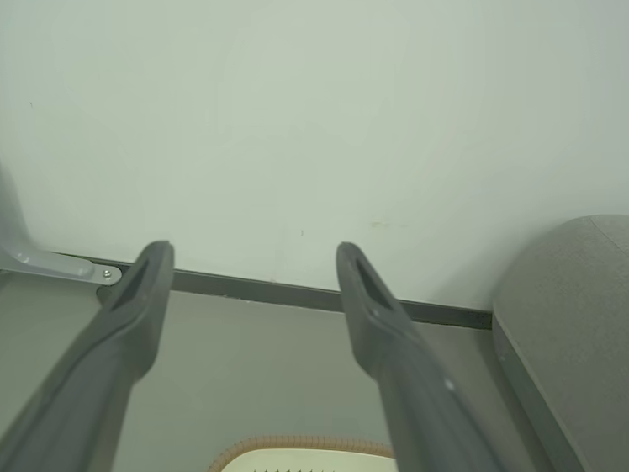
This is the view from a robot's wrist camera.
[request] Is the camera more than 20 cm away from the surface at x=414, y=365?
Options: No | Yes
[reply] No
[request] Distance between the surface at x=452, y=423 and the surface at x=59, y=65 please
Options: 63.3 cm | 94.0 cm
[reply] 63.3 cm
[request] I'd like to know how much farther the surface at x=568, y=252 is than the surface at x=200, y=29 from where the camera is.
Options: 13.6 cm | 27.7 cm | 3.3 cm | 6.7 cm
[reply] 13.6 cm
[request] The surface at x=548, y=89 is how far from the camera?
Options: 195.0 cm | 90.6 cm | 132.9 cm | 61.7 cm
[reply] 61.7 cm
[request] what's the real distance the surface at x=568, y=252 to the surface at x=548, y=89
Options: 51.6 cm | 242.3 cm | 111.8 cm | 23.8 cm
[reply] 23.8 cm
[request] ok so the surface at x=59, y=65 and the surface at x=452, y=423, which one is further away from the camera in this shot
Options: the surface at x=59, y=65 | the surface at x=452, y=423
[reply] the surface at x=59, y=65
